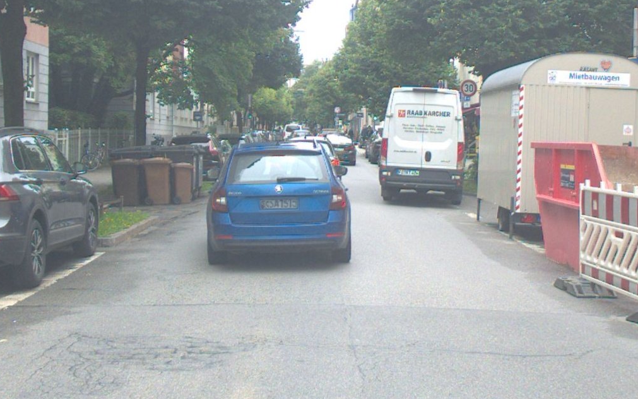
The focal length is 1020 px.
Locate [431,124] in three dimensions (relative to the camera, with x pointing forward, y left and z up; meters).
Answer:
(23.70, -2.61, 1.68)

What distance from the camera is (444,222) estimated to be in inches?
744

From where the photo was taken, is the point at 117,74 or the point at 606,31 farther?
the point at 117,74

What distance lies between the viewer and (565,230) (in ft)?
43.7

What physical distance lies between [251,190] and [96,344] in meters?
4.00

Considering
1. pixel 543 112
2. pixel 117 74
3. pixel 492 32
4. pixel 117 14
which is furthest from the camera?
pixel 117 74

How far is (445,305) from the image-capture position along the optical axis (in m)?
9.53

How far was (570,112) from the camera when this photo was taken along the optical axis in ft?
53.3

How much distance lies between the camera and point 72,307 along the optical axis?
30.9ft

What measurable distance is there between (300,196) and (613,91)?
703 cm

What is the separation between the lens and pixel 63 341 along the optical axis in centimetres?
785

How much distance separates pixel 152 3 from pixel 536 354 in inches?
768

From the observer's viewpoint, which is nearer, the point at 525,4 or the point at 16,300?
the point at 16,300

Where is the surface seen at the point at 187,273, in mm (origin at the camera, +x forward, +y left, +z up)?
(11706, 1505, -809)

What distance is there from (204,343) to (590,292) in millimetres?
4567

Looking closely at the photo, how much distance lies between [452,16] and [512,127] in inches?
480

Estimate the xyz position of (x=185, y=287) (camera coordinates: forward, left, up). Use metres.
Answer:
(10.53, 1.38, -0.86)

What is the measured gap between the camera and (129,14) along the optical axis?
25639mm

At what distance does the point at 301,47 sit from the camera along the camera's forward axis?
68269 millimetres

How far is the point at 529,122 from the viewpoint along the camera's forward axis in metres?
16.3

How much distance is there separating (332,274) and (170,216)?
931cm

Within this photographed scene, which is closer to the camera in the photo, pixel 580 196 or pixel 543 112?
pixel 580 196

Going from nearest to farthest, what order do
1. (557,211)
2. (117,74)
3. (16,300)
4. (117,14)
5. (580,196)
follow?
(16,300), (580,196), (557,211), (117,14), (117,74)
